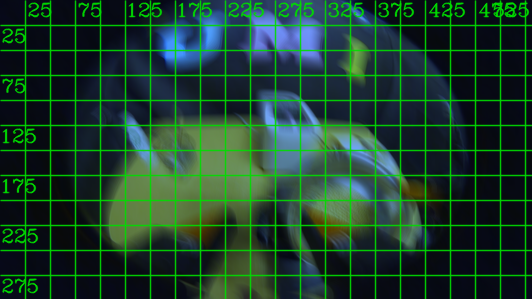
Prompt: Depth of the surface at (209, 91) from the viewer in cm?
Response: 51.6

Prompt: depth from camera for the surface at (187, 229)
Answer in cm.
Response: 8.4

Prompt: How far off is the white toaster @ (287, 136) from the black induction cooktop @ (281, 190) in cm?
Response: 12.4

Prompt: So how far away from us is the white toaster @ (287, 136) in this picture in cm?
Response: 25.9

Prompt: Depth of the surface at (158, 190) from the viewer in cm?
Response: 27.3

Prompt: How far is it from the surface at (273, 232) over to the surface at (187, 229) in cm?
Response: 18.0

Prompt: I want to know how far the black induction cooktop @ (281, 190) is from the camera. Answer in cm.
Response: 26.2

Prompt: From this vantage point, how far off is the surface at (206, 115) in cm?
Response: 60.3

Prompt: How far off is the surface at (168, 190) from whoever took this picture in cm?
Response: 27.9

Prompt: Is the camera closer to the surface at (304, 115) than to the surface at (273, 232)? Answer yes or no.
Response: No

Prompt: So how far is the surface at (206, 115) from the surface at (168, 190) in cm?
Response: 46.3

